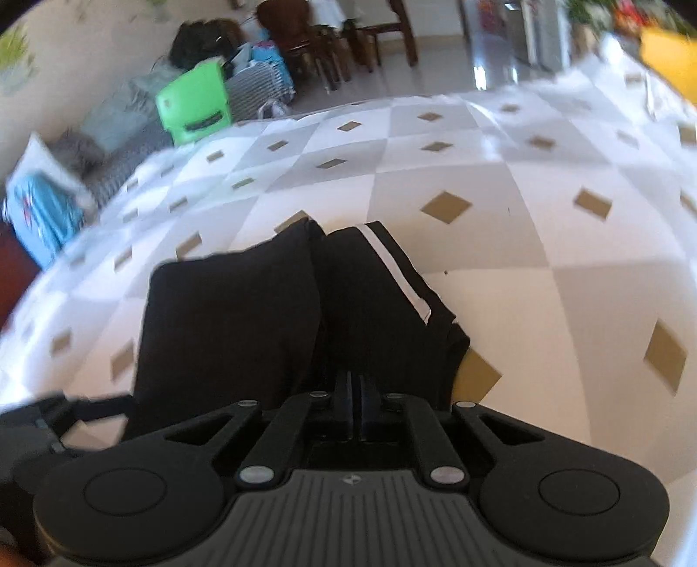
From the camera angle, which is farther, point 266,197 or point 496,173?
point 266,197

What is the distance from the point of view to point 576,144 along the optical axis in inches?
13.91

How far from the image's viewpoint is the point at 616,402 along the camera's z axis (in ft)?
0.48

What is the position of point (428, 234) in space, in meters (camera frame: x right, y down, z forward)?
(0.072, -0.064, 0.292)

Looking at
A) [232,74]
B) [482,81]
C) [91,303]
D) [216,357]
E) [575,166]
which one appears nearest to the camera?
[216,357]

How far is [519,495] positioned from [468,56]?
3396 millimetres

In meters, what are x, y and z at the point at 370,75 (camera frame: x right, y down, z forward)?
(0.162, -1.797, 2.113)

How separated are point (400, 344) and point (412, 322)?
0.02m

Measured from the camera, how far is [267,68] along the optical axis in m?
1.48

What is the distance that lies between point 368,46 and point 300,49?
2.681ft

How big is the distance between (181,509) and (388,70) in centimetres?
292.5

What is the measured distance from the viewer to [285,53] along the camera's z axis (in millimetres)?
1691

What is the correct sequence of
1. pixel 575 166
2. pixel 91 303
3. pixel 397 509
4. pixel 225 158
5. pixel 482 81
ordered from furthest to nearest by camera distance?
1. pixel 482 81
2. pixel 225 158
3. pixel 91 303
4. pixel 575 166
5. pixel 397 509

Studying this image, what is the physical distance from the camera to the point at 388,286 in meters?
0.21

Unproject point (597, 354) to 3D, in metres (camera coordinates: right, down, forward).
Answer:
(0.167, 0.035, 0.171)

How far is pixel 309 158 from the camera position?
546 mm

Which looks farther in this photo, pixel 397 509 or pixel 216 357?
pixel 216 357

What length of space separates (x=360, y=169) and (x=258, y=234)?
6.54 inches

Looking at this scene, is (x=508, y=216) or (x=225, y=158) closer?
(x=508, y=216)

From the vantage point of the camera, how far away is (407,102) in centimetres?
64.6

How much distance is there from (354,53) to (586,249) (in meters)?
3.06

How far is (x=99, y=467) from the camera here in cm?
4.6

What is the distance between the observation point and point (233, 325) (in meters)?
0.23
